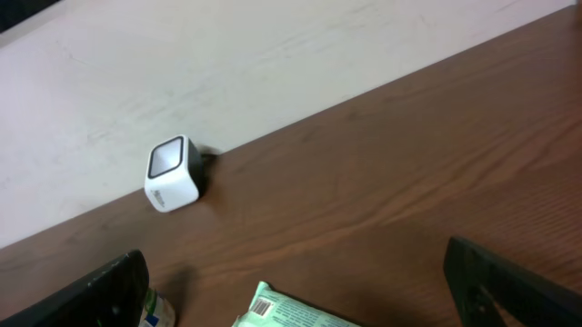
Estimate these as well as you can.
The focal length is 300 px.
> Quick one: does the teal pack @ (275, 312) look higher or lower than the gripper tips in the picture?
Lower.
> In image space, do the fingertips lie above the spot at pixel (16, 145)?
No.
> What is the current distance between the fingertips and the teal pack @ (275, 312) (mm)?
About 180 millimeters.
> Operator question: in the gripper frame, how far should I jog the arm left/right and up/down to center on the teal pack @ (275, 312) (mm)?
Left: 11 millimeters, down: 148 millimeters.
